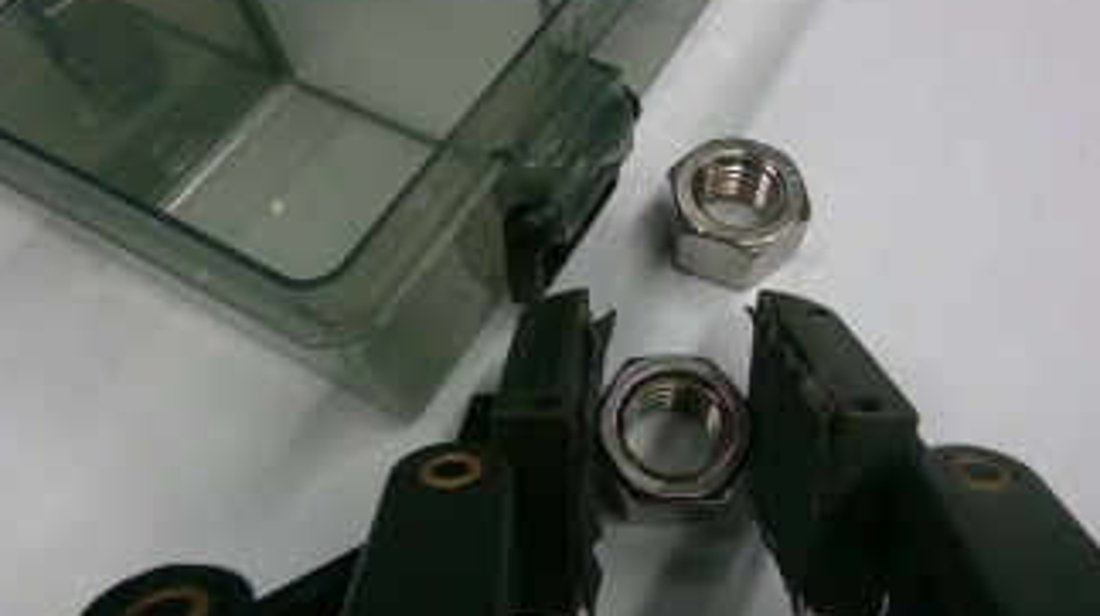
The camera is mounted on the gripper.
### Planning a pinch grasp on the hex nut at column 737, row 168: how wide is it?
21 millimeters

